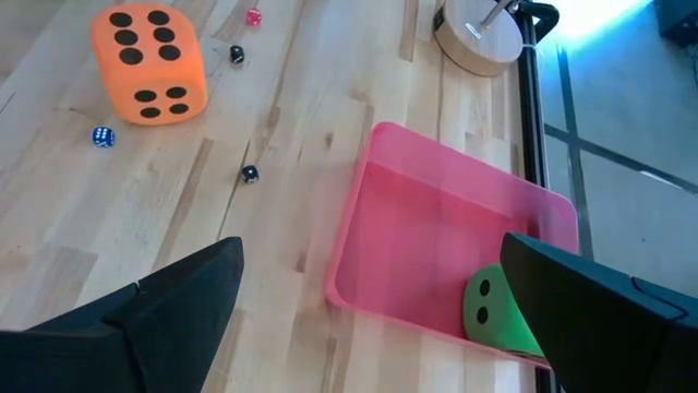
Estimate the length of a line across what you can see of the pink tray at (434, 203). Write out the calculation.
Actual size ~ 18.8 cm
Edge pixels: (431, 332), (483, 163)
Size in the image = sqrt((483 - 431)**2 + (332 - 163)**2) = 177 px
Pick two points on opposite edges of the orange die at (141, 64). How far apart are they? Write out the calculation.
Actual size ~ 8.0 cm
Edge pixels: (101, 74), (200, 51)
Size in the image = sqrt((200 - 101)**2 + (74 - 51)**2) = 102 px
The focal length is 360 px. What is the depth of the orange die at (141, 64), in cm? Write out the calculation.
Distance = focal length * actual size / size in the image = 360 * 8.0 / 102 = 28.2 cm
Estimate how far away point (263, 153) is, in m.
0.381
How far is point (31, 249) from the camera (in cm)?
28.7
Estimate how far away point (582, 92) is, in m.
2.128
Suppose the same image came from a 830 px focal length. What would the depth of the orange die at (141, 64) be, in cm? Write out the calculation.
Distance = focal length * actual size / size in the image = 830 * 8.0 / 102 = 65.1 cm
